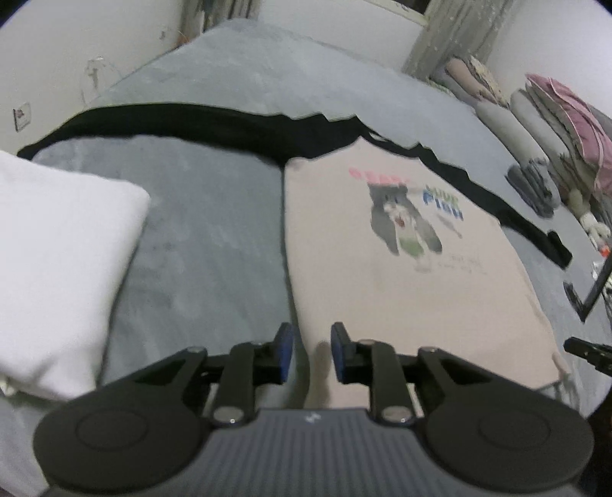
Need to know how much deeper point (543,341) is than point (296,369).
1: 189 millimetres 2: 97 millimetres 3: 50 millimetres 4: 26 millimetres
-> 2
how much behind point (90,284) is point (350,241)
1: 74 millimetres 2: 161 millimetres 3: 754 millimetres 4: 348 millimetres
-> 2
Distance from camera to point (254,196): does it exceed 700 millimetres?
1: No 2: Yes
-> 1
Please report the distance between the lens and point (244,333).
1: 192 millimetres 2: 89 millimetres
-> 1
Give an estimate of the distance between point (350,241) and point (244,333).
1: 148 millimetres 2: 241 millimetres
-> 1
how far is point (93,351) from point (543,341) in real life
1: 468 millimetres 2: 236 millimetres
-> 1
